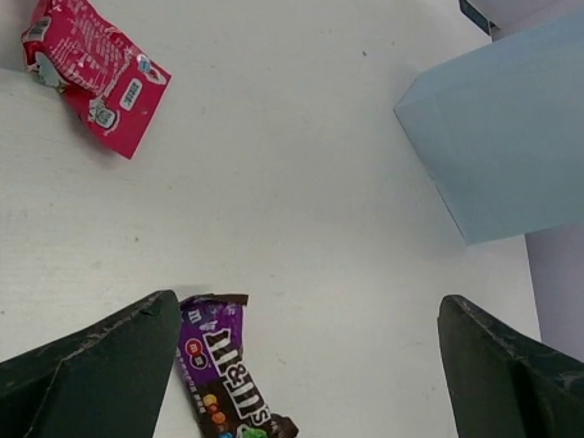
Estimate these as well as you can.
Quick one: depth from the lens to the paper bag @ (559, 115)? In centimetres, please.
49.2
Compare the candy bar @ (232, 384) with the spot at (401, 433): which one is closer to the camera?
candy bar @ (232, 384)
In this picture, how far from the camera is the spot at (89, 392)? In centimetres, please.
9.6
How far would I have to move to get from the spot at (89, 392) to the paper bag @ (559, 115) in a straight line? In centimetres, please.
51.9
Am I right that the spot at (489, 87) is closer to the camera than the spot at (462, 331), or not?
No
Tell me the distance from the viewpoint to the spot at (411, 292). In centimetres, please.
53.6
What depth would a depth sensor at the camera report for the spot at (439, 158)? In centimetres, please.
59.0
